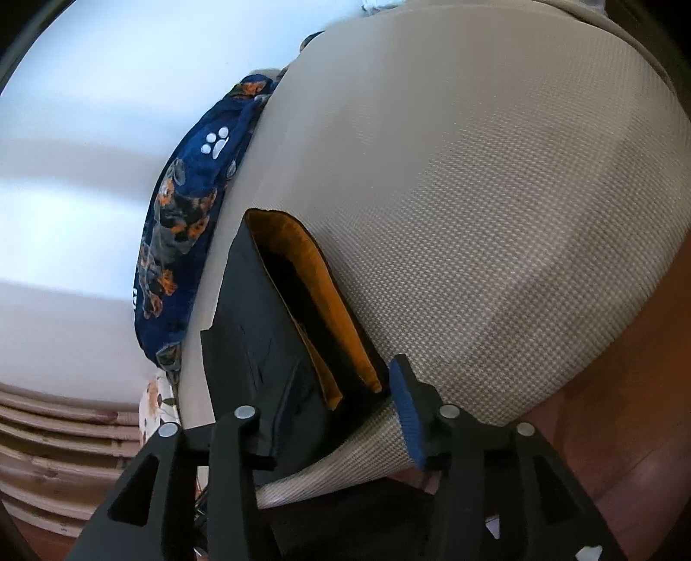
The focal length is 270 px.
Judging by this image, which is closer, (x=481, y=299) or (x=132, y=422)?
(x=481, y=299)

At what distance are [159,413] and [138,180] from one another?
752 millimetres

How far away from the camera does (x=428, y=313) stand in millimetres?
136

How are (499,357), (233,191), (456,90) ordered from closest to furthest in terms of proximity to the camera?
(499,357) < (456,90) < (233,191)

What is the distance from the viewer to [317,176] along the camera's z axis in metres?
0.24

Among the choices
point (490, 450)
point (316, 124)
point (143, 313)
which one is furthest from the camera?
point (143, 313)

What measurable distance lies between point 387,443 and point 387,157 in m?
0.19

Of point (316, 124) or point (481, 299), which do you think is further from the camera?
point (316, 124)

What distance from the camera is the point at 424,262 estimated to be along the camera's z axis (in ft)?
0.47

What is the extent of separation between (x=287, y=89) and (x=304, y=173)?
26.2cm

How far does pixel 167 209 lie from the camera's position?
0.44 meters

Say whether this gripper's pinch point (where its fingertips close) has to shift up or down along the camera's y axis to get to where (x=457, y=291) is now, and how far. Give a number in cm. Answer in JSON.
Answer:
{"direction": "up", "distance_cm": 3.8}

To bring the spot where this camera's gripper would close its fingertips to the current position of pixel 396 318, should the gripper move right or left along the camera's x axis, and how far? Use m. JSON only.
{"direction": "right", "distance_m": 0.029}

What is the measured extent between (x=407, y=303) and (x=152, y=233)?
2.032 ft

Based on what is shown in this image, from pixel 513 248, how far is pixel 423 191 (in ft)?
0.22

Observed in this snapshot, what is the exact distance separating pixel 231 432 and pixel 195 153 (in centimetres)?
55.4

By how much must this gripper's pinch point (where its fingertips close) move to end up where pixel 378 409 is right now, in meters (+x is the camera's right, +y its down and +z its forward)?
(0.020, 0.034, 0.020)

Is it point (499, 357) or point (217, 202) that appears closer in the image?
point (499, 357)

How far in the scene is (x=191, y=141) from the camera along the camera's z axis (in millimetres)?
430

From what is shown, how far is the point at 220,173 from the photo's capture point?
455mm

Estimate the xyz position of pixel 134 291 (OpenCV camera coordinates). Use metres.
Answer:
(-0.648, -0.006, 0.638)

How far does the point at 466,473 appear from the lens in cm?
5.1

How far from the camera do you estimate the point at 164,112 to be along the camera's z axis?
1.305ft

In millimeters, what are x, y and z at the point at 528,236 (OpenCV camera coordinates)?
(83, -26, 97)

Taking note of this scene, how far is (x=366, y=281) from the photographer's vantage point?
6.85 inches

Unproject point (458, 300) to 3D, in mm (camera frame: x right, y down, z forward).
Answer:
(57, 3, 124)

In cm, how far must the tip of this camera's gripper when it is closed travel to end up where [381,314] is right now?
4.5
